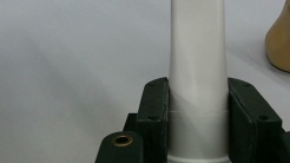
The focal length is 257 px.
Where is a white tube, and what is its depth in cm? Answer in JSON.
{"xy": [197, 52], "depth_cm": 7.9}
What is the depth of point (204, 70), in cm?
7.9
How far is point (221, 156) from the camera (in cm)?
8.0
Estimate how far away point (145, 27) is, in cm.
30.0
